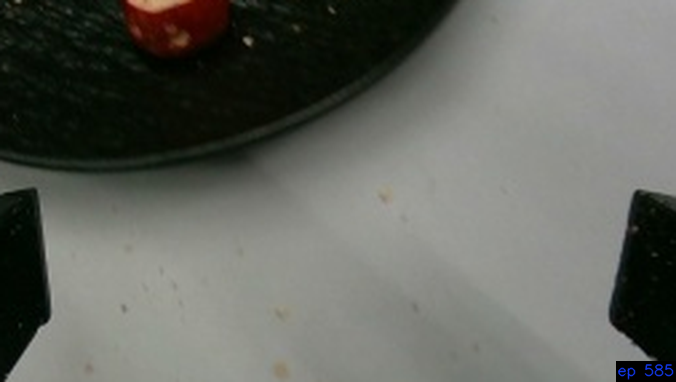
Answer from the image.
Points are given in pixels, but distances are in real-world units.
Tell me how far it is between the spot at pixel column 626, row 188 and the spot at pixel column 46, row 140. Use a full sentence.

The spot at pixel column 46, row 140 lies at a distance from the spot at pixel column 626, row 188 of about 145mm.

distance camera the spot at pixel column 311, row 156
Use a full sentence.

Looking through the camera, the spot at pixel column 311, row 156 is about 158mm away.

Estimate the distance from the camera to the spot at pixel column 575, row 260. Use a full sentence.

From the lens, the spot at pixel column 575, row 260 is about 146mm away.

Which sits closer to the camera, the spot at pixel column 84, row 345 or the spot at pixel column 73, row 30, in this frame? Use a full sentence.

Comparing the spot at pixel column 84, row 345 and the spot at pixel column 73, row 30, the smaller distance from the camera belongs to the spot at pixel column 84, row 345.

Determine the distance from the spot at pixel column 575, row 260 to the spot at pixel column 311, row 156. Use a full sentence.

The vector from the spot at pixel column 575, row 260 to the spot at pixel column 311, row 156 has a length of 70mm.

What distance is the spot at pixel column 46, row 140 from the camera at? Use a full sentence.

Judging by eye, the spot at pixel column 46, row 140 is 137mm from the camera.

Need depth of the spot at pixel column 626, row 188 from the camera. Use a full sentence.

From the lens, the spot at pixel column 626, row 188 is about 153mm away.

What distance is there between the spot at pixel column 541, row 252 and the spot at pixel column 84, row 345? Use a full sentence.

Measured point to point, the spot at pixel column 541, row 252 and the spot at pixel column 84, row 345 are 113mm apart.

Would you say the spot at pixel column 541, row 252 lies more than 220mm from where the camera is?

no

